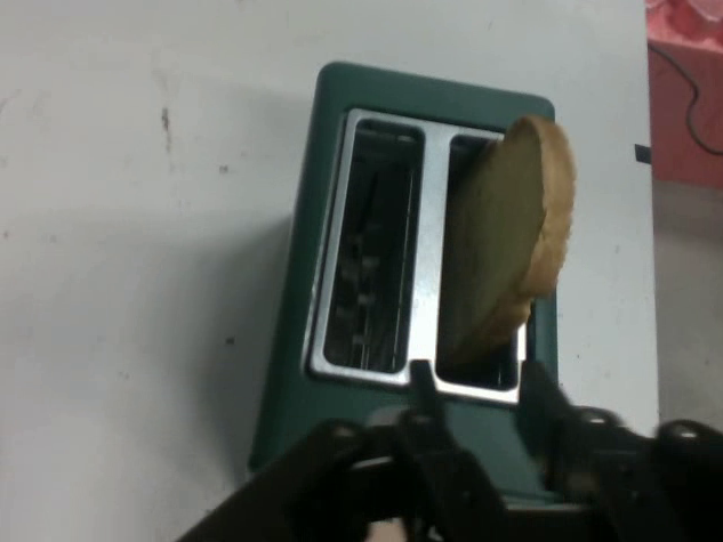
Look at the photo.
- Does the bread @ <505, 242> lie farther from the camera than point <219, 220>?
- Nope
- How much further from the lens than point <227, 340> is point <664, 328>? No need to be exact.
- 82 cm
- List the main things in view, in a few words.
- Toaster, slice of bread, white table, black gripper
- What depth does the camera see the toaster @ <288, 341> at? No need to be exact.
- 29 cm
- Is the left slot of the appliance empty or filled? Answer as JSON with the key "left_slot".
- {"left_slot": "empty"}
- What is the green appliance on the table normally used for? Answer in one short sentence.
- It is used for browning slices of bread with heat.
